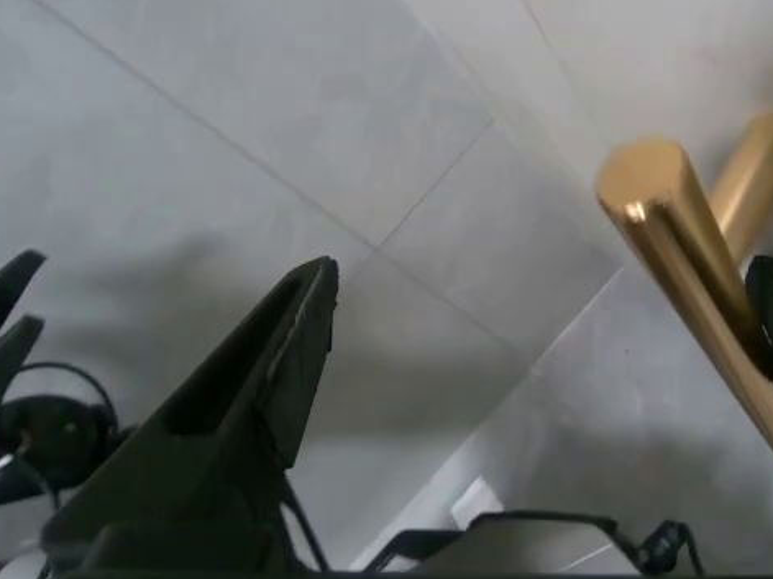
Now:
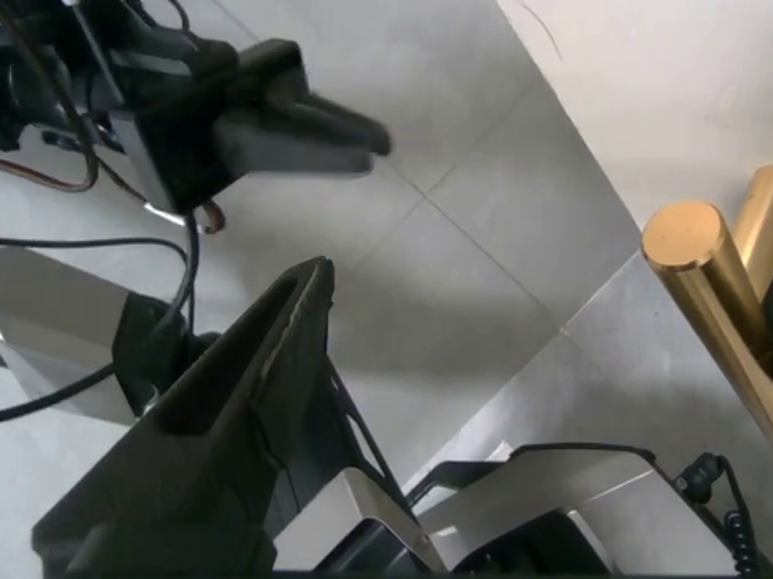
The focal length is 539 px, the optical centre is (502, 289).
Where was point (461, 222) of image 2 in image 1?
[417, 272]
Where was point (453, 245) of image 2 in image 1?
[410, 295]
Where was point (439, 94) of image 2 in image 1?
[382, 146]
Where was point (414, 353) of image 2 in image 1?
[378, 406]
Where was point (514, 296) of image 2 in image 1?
[478, 340]
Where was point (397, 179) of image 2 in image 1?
[347, 235]
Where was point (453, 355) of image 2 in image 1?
[420, 404]
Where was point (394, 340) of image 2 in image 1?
[356, 395]
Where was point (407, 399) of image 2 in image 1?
[375, 453]
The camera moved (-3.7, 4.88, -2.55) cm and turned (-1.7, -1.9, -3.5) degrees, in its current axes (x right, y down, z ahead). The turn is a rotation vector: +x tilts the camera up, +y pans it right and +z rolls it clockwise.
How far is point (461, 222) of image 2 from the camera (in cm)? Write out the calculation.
Same point in image 1: (417, 272)
Lens distortion: small
With the camera's turn undone = (417, 272) rotated by (1.7, 1.9, 3.5) degrees = (437, 251)
Shift in y = 251 − 222 = 29 px
Pixels from centre = 251 − 289 = -38 px
Depth = (focal length × move down − pixels from centre × move ahead) ÷ shift = (539 × 4.88 − (-38) × (-2.55)) ÷ 29 = (2630.32 − 96.9) ÷ 29 = 2533.42 ÷ 29 = 87.4 cm
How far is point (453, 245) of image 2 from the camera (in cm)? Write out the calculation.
Same point in image 1: (410, 295)
Lens distortion: small
With the camera's turn undone = (410, 295) rotated by (1.7, 1.9, 3.5) degrees = (429, 274)
Shift in y = 274 − 245 = 29 px
Pixels from centre = 274 − 289 = -15 px
Depth = (focal length × move down − pixels from centre × move ahead) ÷ shift = (539 × 4.88 − (-15) × (-2.55)) ÷ 29 = (2630.32 − 38.25) ÷ 29 = 2592.07 ÷ 29 = 89.4 cm
